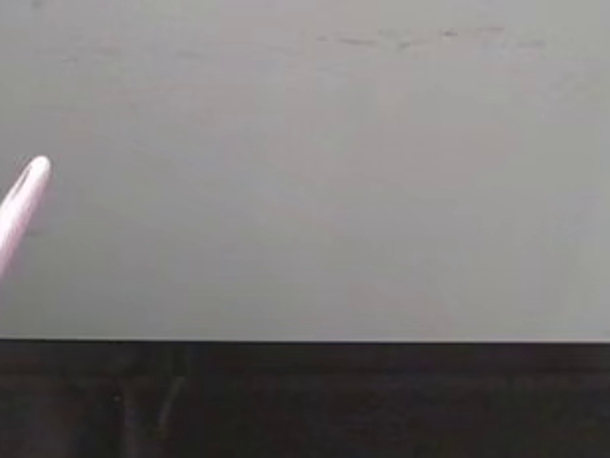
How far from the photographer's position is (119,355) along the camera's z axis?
1.521 feet

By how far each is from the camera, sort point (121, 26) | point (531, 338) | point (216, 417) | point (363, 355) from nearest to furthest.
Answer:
1. point (216, 417)
2. point (363, 355)
3. point (121, 26)
4. point (531, 338)

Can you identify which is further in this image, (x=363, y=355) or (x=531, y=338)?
(x=531, y=338)

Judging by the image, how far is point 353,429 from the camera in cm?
41.2

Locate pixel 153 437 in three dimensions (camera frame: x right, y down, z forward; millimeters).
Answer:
(-79, 108, 401)

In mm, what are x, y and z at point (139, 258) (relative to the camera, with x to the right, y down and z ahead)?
(-172, 31, 800)

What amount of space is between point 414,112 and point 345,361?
357mm

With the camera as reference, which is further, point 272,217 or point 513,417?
point 272,217

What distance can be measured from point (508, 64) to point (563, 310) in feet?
0.89

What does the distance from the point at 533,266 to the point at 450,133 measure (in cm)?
17.1

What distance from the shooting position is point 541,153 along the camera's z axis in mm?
779

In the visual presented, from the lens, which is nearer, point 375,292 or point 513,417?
point 513,417

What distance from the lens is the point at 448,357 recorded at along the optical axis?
1.563 ft

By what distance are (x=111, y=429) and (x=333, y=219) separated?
1.395ft

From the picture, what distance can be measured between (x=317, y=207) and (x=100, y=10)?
0.928 feet

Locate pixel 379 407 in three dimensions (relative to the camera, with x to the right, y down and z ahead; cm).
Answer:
(3.9, 9.7, 43.0)

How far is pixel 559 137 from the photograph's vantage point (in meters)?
0.77

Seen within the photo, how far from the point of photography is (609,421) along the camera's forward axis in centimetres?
43.4

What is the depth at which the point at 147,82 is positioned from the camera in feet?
2.40

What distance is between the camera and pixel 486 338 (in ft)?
2.81

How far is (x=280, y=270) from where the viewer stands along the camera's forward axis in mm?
813

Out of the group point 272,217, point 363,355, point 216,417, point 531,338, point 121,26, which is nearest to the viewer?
point 216,417

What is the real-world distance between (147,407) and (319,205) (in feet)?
1.30
